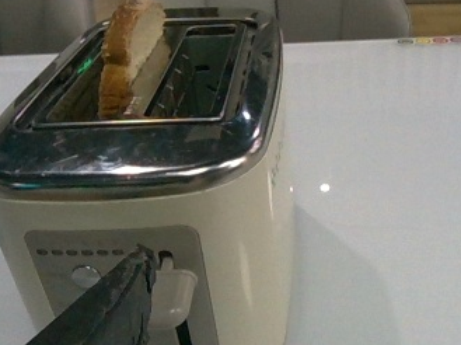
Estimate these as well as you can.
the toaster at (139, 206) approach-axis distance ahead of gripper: 5.0 in
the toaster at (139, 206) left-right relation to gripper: left
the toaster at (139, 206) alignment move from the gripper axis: left 3.5 in / down 3.5 in
